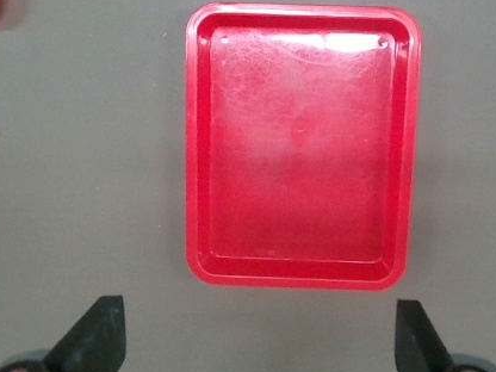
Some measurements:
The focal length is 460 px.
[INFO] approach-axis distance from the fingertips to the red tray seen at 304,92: 15.8 inches
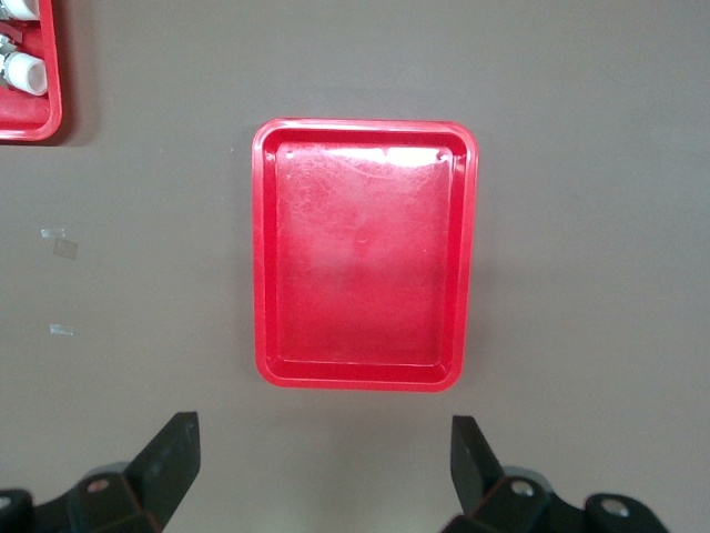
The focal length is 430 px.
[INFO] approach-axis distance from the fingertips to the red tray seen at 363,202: 15.3 inches
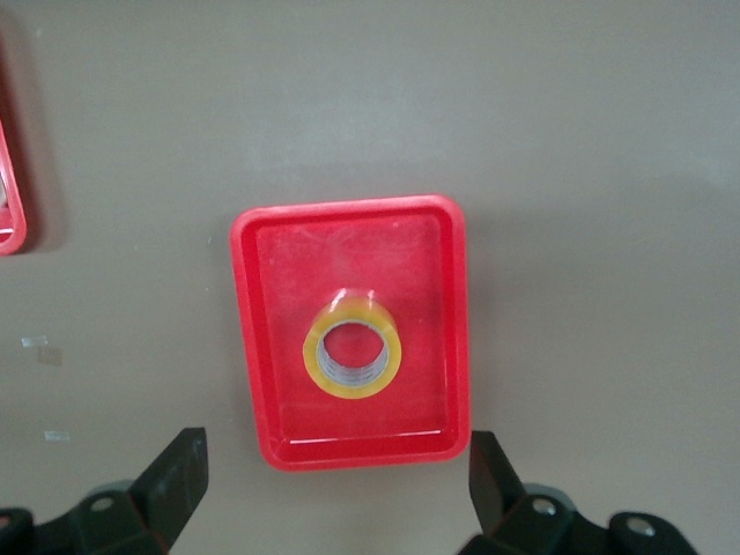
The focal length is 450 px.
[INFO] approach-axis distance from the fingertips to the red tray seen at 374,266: 15.1 inches
